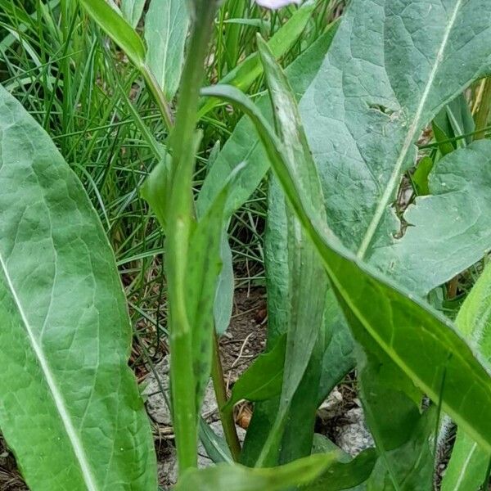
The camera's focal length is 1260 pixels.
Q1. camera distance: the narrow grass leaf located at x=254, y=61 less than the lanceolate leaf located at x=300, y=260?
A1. no

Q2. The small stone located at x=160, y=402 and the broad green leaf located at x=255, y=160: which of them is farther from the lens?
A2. the small stone

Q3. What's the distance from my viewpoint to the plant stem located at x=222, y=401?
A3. 575 millimeters

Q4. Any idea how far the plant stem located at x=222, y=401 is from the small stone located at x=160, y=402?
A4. 143 millimeters

